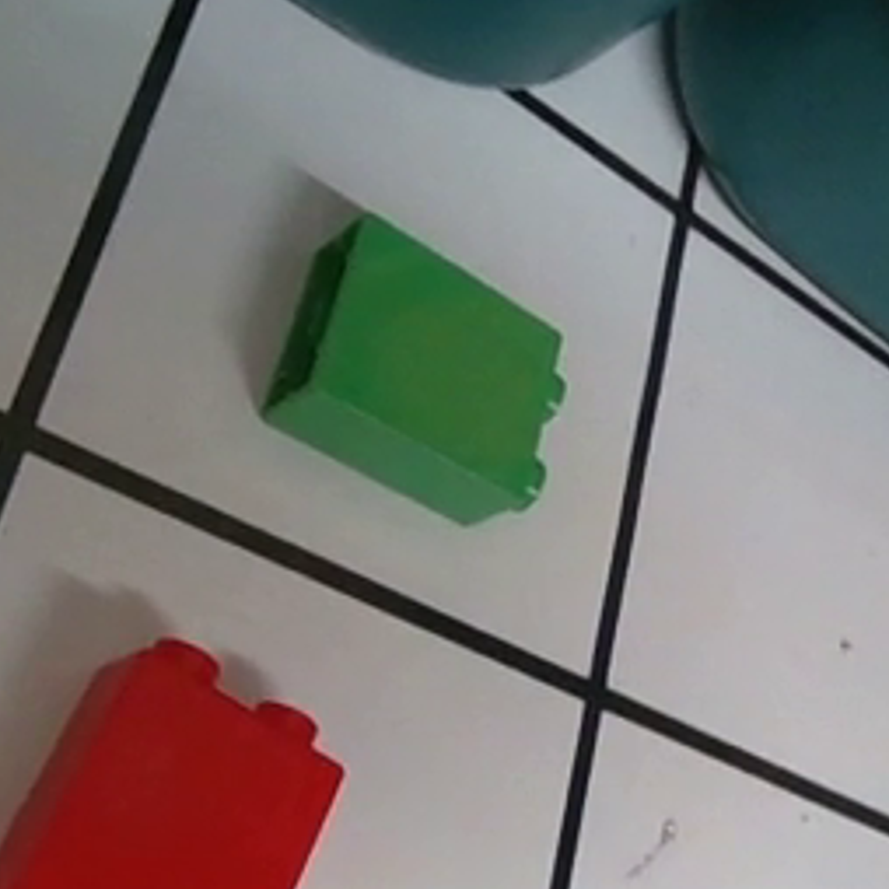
Pushed sideways the short way to the frame's border, which border does the loose red lego at (x=148, y=845) hit, left or right? left
In the image, which direction should the loose green lego at (x=418, y=369) be nudged to increase its distance from the loose red lego at (x=148, y=845), left or right? right
A graduated filter darkens the photo progressively toward its top edge. Which of the loose green lego at (x=418, y=369) or the loose red lego at (x=148, y=845) gets darkened more? the loose green lego
